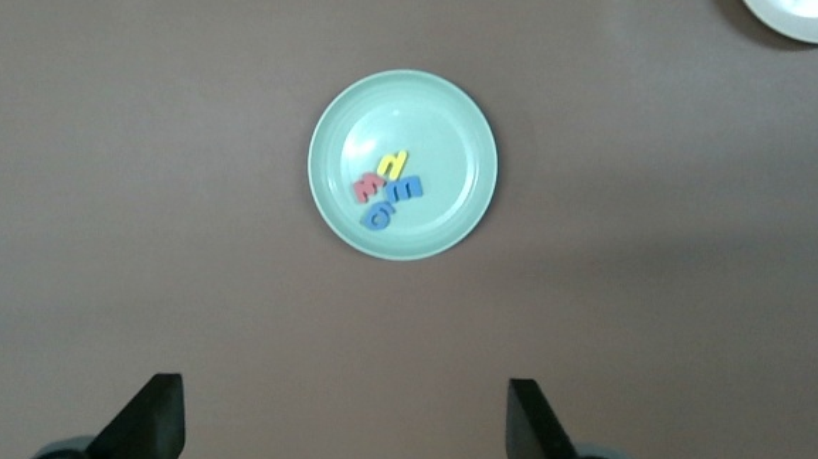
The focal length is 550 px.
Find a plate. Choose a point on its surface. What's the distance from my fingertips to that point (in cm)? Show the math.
Where the fingertips would meet: at (347, 406), depth: about 16.4 cm
Plate: at (403, 150), depth: about 60.0 cm
Ahead = object depth - fingertip depth = 60.0 - 16.4 = 43.6 cm
Right of the fingertips: about 3.4 cm
Down from the fingertips: about -11.4 cm
Straight-line distance = sqrt(ahead^2 + right^2 + down^2) = sqrt(43.6^2 + 3.4^2 + (-11.4)^2) = 45.2 cm
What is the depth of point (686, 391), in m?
0.602
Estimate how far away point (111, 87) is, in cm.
62.6
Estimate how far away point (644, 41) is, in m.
0.576
